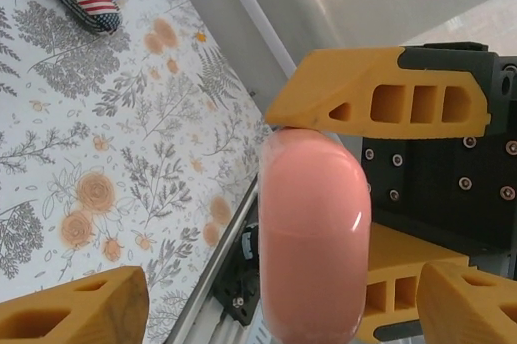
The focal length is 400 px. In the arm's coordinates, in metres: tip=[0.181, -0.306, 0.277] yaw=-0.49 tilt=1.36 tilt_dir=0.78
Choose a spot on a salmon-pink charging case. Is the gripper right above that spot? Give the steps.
Salmon-pink charging case: pixel (313, 186)
Spot straight below the gripper: below the picture
Error right in the picture ≈ -0.026 m
Error up in the picture ≈ 0.002 m
Picture right, in the arm's axes = (cos(yaw), sin(yaw)) = (cos(-0.49), sin(-0.49)) = (0.882, -0.471)
Picture up, in the arm's axes = (-sin(yaw), cos(yaw)) = (0.471, 0.882)
Move = error right * picture right + error up * picture up = -0.026 * (0.882, -0.471) + 0.002 * (0.471, 0.882) = (-0.022, 0.014) m
Goal = tip + move = (0.181, -0.306) + (-0.022, 0.014) = (0.159, -0.292) m
Length of the move = sqrt((-0.022)^2 + 0.014^2) = 0.026 m
Lined up (within 0.02 m)? 0.026 >= 0.02, so no
